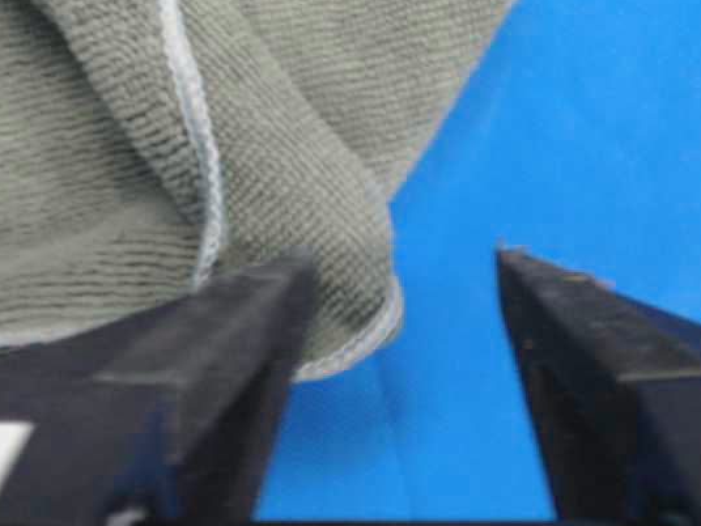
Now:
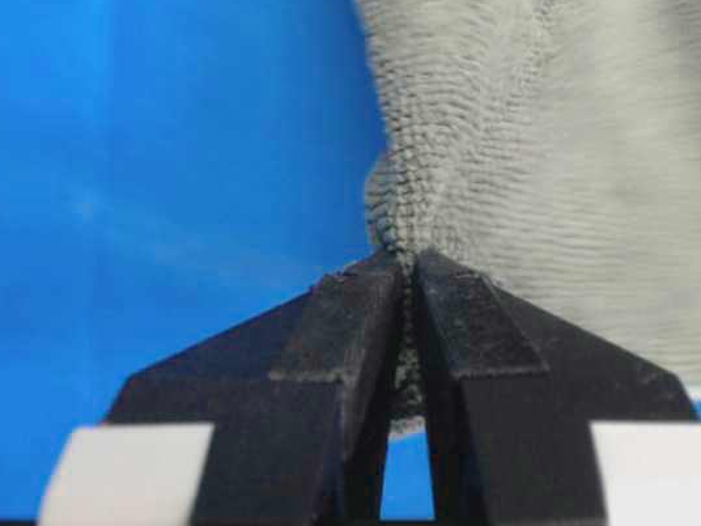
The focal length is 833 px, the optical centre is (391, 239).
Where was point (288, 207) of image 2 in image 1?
out of view
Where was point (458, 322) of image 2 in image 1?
on the gripper
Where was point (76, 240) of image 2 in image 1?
out of view
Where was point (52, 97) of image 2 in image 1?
out of view
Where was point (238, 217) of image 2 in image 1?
out of view
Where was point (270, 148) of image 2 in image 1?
out of view
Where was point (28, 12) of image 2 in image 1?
out of view
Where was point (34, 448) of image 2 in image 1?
out of view
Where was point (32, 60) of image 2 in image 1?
out of view
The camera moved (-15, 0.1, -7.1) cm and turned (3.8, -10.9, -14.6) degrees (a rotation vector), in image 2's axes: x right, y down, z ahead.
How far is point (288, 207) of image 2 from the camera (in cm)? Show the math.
Match in image 1: out of view, so can't triangulate
Estimated depth ≈ 25.7 cm
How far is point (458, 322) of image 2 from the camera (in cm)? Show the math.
Match in image 1: it moves with the camera, so can't triangulate
Estimated depth ≈ 10.2 cm
